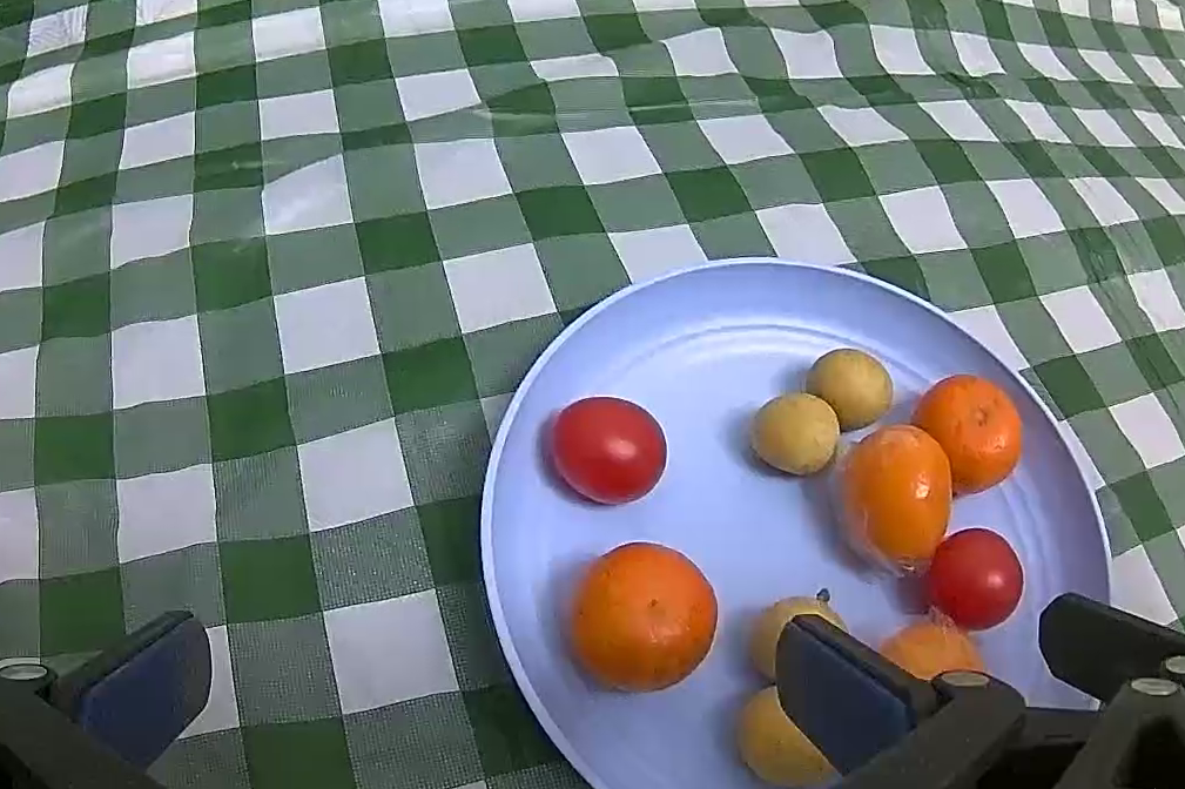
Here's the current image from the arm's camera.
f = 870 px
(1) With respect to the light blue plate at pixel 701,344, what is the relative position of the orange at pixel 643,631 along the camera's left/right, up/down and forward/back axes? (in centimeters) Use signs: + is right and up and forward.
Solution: [-3.2, -7.6, -7.6]
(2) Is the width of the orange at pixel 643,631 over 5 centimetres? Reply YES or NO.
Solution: NO.
